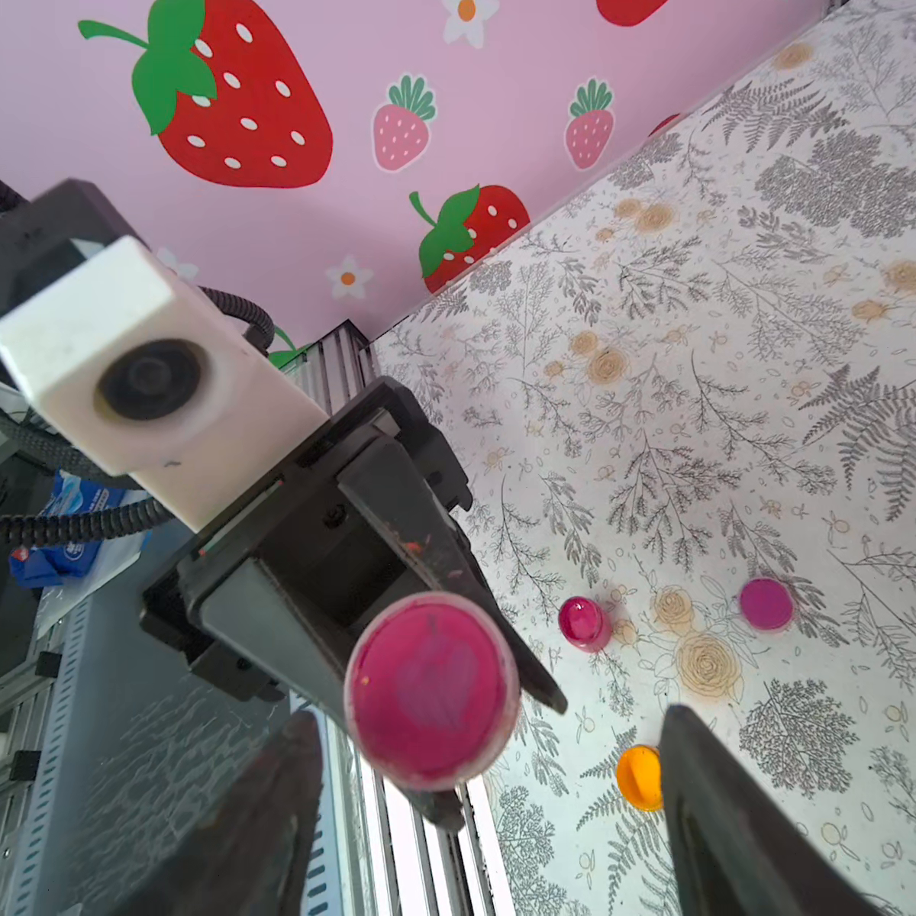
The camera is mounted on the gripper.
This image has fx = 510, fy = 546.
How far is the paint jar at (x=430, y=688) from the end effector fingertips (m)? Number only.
0.014
